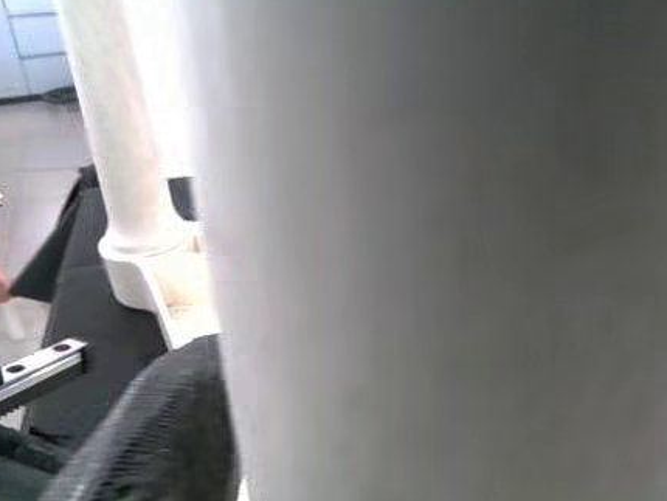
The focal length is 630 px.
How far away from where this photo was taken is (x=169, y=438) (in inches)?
2.66

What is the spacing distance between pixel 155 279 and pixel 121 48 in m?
0.142

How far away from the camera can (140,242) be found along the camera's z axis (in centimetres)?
41.1

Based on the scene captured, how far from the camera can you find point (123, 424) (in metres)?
0.068

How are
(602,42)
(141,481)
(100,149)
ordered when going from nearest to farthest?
(602,42)
(141,481)
(100,149)

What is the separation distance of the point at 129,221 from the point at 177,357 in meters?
0.353

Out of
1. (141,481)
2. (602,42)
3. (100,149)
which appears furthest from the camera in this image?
(100,149)

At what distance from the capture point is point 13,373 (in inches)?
8.80

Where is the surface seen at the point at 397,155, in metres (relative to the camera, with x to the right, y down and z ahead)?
(0.004, -0.006, 0.042)

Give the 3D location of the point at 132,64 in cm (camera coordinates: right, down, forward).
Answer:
(-12.5, -11.5, 40.0)

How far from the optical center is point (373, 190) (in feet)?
0.141

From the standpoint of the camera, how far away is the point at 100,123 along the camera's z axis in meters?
0.401

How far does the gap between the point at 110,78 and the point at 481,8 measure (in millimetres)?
394

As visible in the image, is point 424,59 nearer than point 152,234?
Yes

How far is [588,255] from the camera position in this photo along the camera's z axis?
0.042m

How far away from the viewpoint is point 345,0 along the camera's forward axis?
3.9 cm

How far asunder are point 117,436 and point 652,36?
6.1 cm

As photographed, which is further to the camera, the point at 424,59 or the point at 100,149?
the point at 100,149

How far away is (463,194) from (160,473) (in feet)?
0.145

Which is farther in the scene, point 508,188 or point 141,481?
point 141,481

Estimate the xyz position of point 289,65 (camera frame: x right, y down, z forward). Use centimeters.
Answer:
(-0.3, -1.2, 4.2)

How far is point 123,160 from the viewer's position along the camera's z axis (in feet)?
1.338
